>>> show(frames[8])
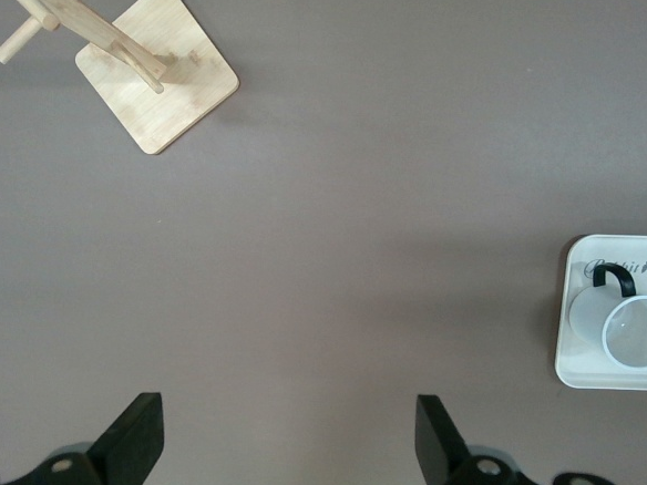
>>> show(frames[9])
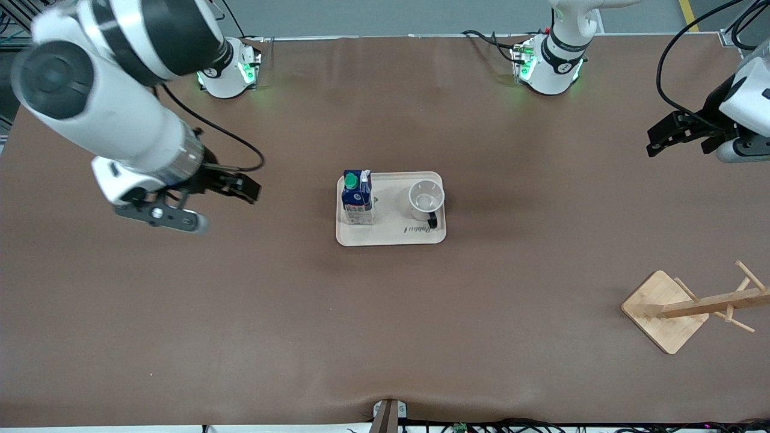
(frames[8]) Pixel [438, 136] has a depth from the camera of fifty-eight centimetres.
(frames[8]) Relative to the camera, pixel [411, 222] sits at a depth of fifty-nine centimetres.
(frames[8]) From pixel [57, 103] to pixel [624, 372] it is eighty-eight centimetres.
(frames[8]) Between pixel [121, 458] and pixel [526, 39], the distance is sixty-three centimetres.
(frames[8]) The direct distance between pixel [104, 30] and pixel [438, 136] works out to forty centimetres.
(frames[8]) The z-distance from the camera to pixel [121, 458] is twelve centimetres.
